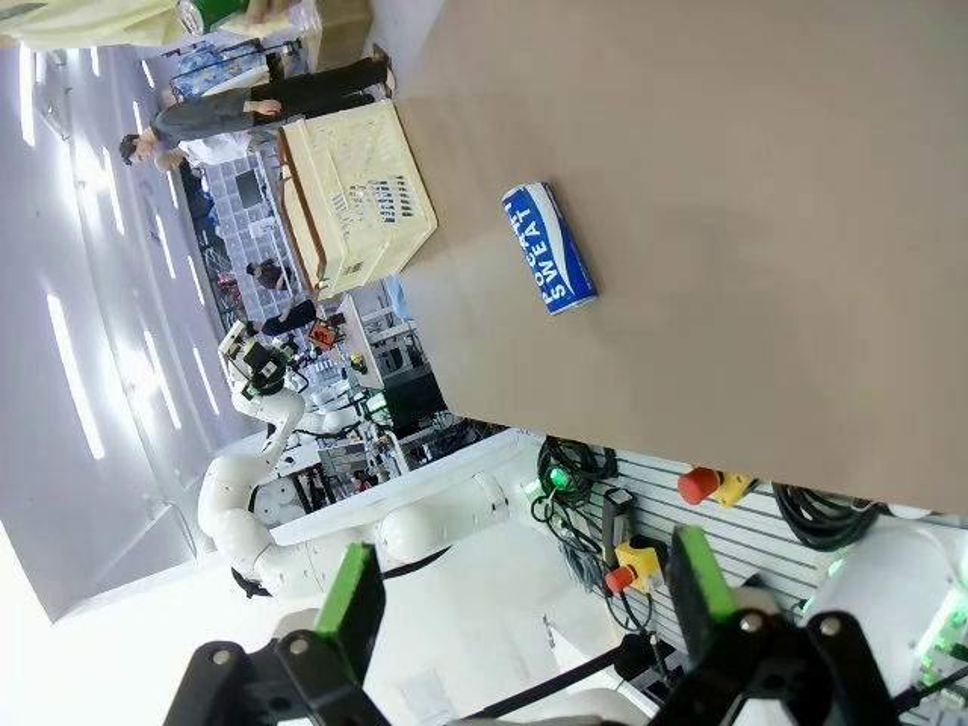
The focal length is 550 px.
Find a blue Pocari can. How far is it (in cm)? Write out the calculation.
Location: (563, 280)
Edge pixels: (522, 184), (574, 305)
Span in the image = √((574 - 522)² + (305 - 184)²) = 132 px
Physical span ≈ 12.9 cm
Depth = focal length · physical span / span in the image = 550 · 12.9 / 132 = 53.8 cm
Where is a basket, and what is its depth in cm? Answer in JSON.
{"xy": [357, 212], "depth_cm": 79.4}
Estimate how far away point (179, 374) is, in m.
3.66
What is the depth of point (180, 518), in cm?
287.5
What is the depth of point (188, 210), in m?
4.30
